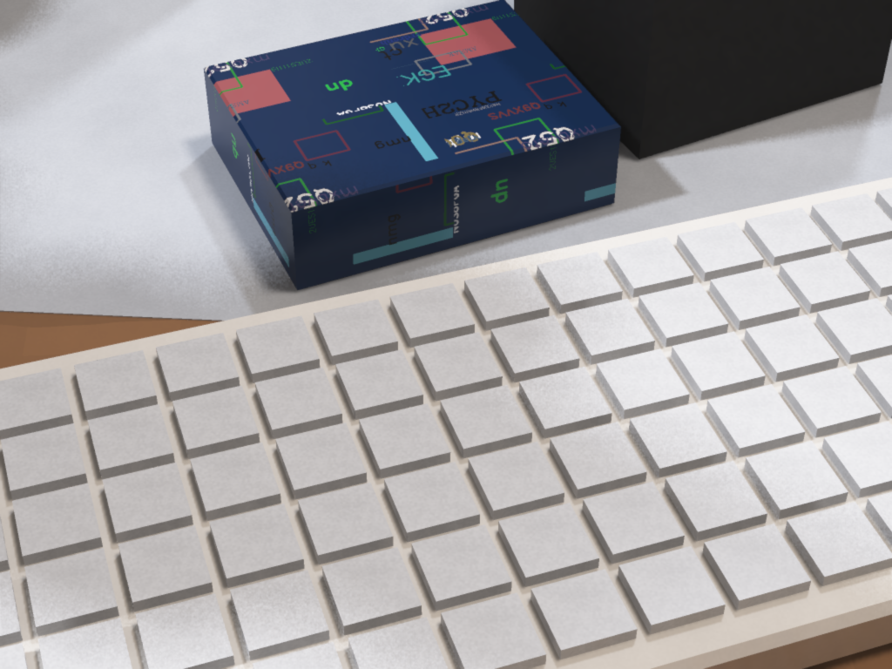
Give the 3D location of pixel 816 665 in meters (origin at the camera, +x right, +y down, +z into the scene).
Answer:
(0.076, 0.068, 0.330)

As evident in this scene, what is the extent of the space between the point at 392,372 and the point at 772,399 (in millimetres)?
86

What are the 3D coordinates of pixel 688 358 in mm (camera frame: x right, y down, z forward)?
(56, 6, 374)

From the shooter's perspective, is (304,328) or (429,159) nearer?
(304,328)

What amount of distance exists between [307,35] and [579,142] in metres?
0.125

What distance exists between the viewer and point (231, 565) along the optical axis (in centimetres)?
32.8

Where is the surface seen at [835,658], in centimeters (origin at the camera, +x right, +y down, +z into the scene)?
(7.9, 6.6, 32.9)

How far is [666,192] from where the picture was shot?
450 millimetres

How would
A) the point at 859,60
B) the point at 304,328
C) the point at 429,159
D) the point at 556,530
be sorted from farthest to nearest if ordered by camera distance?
the point at 859,60, the point at 429,159, the point at 304,328, the point at 556,530

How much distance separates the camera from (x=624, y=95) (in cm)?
45.7

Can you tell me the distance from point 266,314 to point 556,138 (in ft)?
0.302

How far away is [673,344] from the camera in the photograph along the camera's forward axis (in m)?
0.382

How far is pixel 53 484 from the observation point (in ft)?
1.134

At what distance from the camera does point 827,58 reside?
47.2 cm

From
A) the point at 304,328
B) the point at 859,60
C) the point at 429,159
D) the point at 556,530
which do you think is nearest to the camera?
the point at 556,530

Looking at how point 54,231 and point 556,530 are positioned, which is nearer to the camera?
point 556,530

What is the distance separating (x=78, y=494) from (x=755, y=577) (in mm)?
142

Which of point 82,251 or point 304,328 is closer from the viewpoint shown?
point 304,328

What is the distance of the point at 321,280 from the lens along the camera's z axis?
1.373 feet

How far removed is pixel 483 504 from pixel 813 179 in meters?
0.166

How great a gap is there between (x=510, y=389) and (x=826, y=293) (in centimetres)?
8.3

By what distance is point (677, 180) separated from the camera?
0.454m

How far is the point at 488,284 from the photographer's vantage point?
394 millimetres
